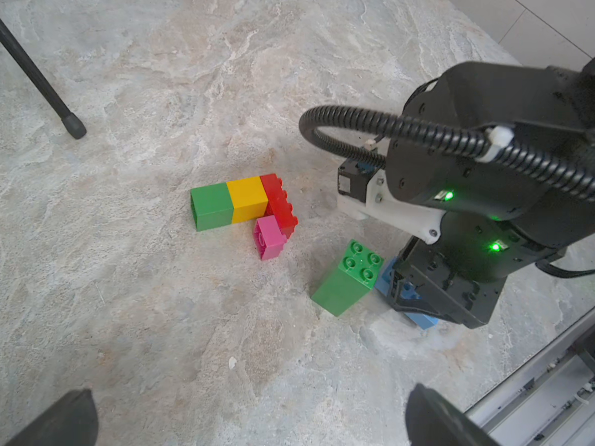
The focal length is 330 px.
Q: I'm aiming for the green brick at pixel <351, 280>: left or right from here? Format: JSON
A: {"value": "right"}
Q: How far to the left or right of where the gripper is pointing is the yellow brick at pixel <247, 192> (cm)? Format: JSON Use signs: + is right.
A: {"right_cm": -0.5}
Q: Depth of the yellow brick at pixel <247, 192> from the viewer (cm)? Format: JSON
A: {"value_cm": 34.7}
Q: What forward distance along the approach axis separates the fingertips from the green brick at pixel <351, 280> (cm)? Format: JSON
A: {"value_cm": 15.7}
